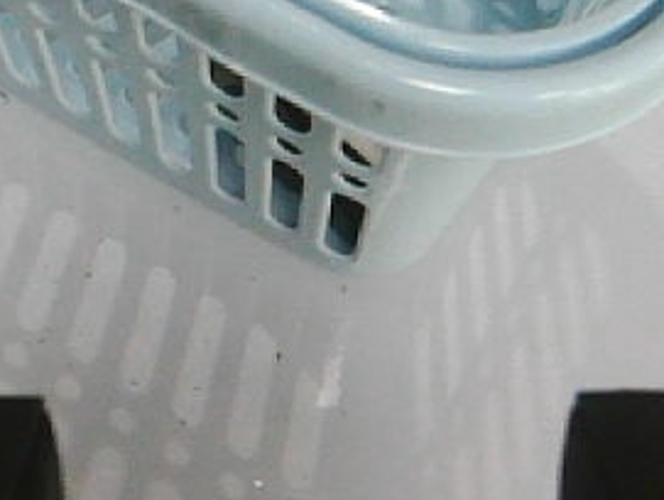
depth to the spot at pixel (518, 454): 38.8 cm.
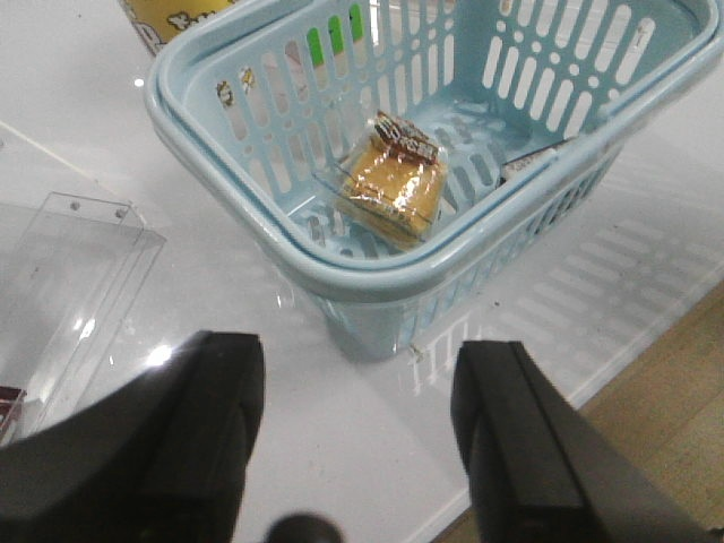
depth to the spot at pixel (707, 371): 118.3 cm.
